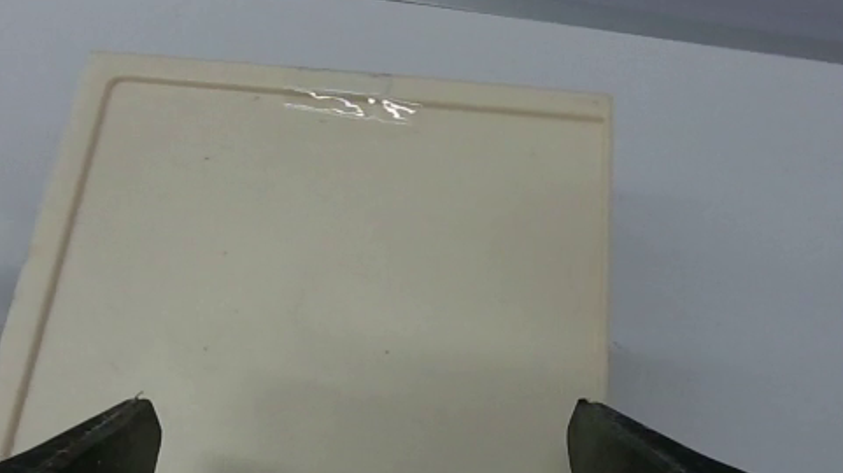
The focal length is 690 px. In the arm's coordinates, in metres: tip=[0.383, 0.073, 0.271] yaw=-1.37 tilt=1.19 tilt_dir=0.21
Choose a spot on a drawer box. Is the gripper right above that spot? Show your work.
Drawer box: pixel (330, 391)
Going straight down, the gripper lands at: (364, 441)
Offset right in the image ≈ -0.008 m
Offset up in the image ≈ 0.014 m
Image right, in the arm's axes = (cos(yaw), sin(yaw)) = (cos(-1.37), sin(-1.37)) = (0.199, -0.980)
Image up, in the arm's axes = (-sin(yaw), cos(yaw)) = (0.980, 0.199)
Move = offset right × image right + offset up × image up = -0.008 × (0.199, -0.980) + 0.014 × (0.980, 0.199) = (0.012, 0.011) m
Target = tip + move = (0.383, 0.073) + (0.012, 0.011) = (0.395, 0.084) m
Distance to move = √(0.012² + 0.011²) = 0.016 m
Lined up (within 0.02 m)? 0.016 < 0.02, so yes
